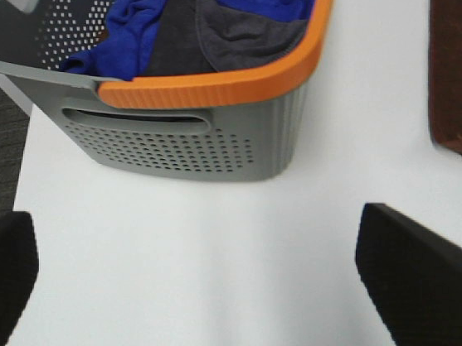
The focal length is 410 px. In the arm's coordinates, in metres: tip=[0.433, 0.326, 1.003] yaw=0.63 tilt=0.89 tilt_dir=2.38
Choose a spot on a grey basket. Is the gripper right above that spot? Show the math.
Grey basket: pixel (240, 142)
Where the gripper would land: (254, 315)
Error right in the image ≈ 0.003 m
Error up in the image ≈ 0.121 m
Image right, in the arm's axes = (cos(yaw), sin(yaw)) = (cos(0.63), sin(0.63)) = (0.808, 0.589)
Image up, in the arm's axes = (-sin(yaw), cos(yaw)) = (-0.589, 0.808)
Move = error right × image right + error up × image up = 0.003 × (0.808, 0.589) + 0.121 × (-0.589, 0.808) = (-0.069, 0.100) m
New position = tip + move = (0.433, 0.326) + (-0.069, 0.100) = (0.364, 0.426) m
Length of the move = √((-0.069)² + 0.100²) = 0.121 m
Lined up (within 0.02 m)? 0.121 ≥ 0.02, so no
